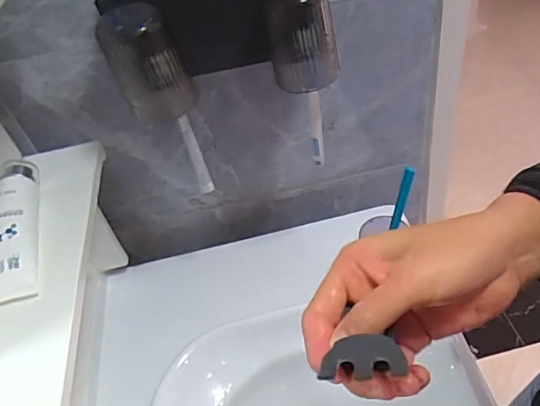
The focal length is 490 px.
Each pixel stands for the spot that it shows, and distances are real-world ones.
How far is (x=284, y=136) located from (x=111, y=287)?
327 mm

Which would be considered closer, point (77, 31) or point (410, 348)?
point (410, 348)

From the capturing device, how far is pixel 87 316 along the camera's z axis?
707 millimetres

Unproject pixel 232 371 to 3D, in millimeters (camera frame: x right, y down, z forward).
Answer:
(-44, 205, 601)

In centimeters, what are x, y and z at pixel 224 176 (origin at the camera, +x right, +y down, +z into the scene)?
(-6.6, -3.9, 74.0)

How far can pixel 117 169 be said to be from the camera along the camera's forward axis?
707 mm

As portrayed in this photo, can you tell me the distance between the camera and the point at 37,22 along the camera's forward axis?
21.52 inches

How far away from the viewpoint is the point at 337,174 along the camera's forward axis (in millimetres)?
777

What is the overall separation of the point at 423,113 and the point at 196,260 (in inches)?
16.26

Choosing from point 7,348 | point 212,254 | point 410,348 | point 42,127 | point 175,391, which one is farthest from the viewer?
point 212,254

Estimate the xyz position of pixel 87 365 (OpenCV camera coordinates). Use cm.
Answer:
(-23.6, 21.4, 67.5)

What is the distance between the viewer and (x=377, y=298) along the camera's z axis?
238 millimetres

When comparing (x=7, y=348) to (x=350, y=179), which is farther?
(x=350, y=179)

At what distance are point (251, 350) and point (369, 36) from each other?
0.42 metres

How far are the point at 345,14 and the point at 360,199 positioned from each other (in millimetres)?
327

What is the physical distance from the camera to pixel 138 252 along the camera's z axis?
0.82 meters

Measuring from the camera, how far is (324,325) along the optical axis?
0.835 feet

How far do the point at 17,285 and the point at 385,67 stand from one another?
19.23 inches

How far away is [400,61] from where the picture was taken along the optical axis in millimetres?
638

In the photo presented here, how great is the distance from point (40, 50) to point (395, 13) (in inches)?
16.31

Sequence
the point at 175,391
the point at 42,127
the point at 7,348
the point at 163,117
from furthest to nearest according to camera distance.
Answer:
the point at 42,127, the point at 175,391, the point at 163,117, the point at 7,348

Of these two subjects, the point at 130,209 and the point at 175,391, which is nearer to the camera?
the point at 175,391

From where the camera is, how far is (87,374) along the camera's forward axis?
669 mm
